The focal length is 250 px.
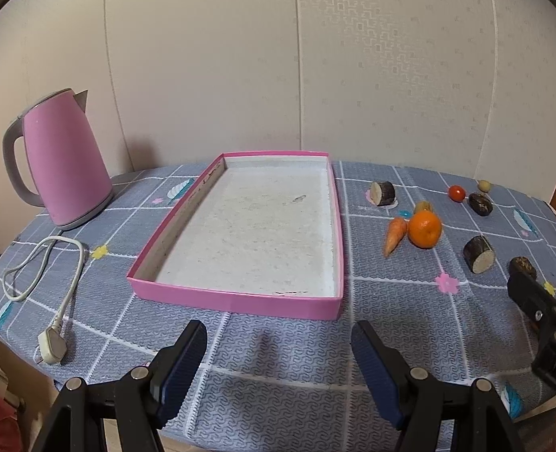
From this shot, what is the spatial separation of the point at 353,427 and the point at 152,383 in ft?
0.422

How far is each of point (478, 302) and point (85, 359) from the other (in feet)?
1.230

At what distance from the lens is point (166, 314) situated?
7.50 inches

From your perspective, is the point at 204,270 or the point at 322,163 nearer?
the point at 204,270

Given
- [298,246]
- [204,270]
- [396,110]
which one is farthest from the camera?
[396,110]

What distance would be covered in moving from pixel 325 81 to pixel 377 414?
0.452 m

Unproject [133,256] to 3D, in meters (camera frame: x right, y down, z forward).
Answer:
(-0.173, 0.032, 0.257)

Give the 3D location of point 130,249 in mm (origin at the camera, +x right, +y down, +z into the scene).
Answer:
(-184, 25, 267)

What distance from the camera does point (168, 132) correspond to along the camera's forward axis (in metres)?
0.451

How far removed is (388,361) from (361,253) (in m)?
0.178

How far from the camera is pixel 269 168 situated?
0.417 m

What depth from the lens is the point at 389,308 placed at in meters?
0.186

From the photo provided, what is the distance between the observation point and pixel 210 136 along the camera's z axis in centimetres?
45.3

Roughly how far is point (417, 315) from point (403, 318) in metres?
0.015

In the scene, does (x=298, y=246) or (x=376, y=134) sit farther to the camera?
(x=376, y=134)

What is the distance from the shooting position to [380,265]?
22.8 centimetres

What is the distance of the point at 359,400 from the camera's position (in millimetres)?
127

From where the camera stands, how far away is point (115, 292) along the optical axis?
0.212m

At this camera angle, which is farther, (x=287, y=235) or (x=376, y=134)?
(x=376, y=134)

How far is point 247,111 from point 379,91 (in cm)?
24.0

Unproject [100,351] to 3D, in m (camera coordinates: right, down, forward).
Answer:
(-0.159, 0.105, 0.155)

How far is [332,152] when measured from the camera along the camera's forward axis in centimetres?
44.8

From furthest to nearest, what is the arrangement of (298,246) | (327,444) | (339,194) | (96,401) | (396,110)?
(396,110) > (339,194) > (298,246) > (327,444) > (96,401)
